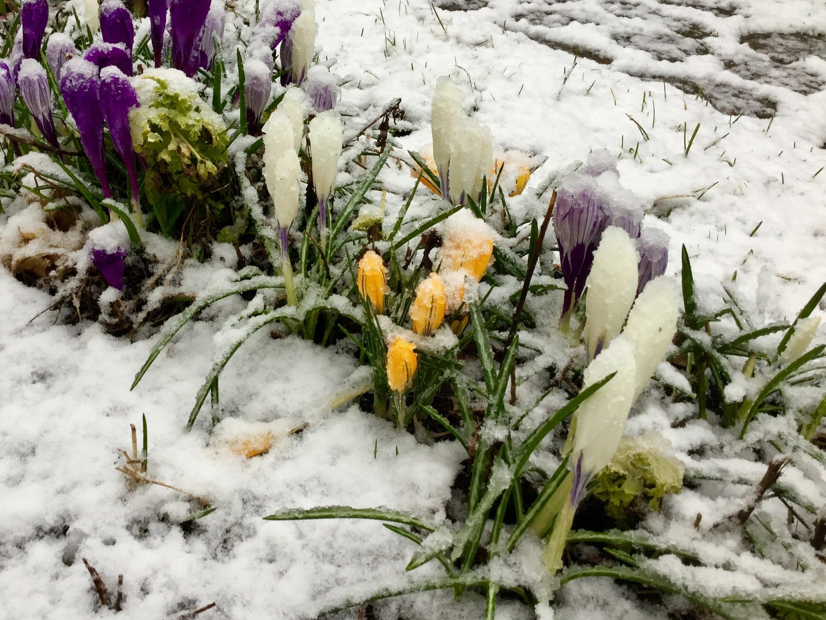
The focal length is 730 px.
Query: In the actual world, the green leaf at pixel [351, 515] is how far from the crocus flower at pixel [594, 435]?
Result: approx. 120 mm
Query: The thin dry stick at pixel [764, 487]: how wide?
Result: approx. 4 mm
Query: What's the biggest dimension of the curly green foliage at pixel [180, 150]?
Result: approx. 109 mm
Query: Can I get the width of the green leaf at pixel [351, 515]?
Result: approx. 5 mm
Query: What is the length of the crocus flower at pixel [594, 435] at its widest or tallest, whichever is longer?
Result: approx. 91 mm
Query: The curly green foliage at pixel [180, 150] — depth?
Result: approx. 451 mm
